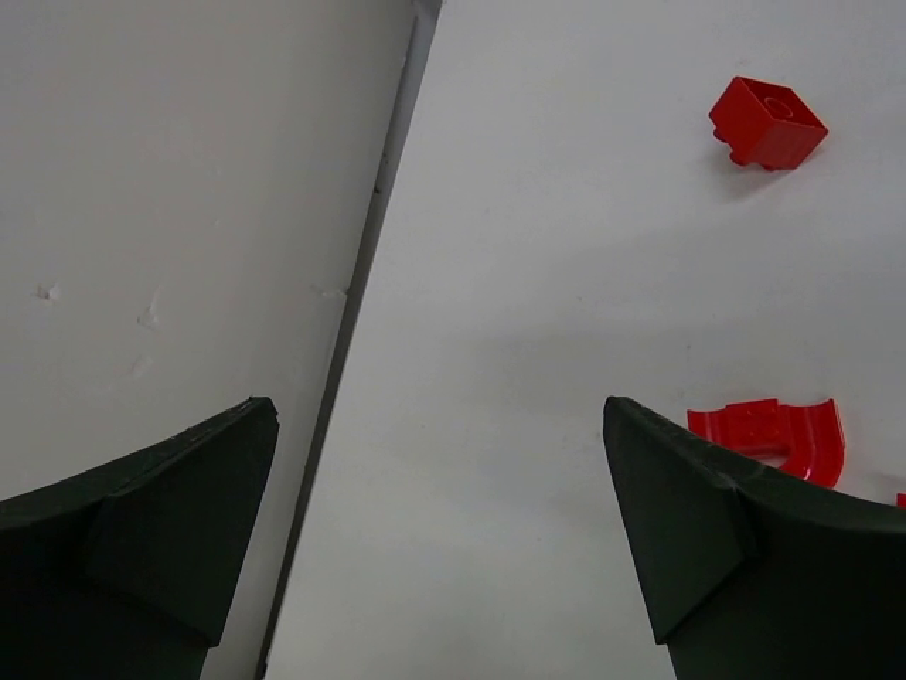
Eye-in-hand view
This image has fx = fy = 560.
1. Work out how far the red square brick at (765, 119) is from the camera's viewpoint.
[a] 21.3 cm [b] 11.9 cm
[a]
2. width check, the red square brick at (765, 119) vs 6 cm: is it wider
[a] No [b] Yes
[a]
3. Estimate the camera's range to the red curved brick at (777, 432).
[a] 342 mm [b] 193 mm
[b]
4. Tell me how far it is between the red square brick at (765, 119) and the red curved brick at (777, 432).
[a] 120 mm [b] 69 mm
[a]
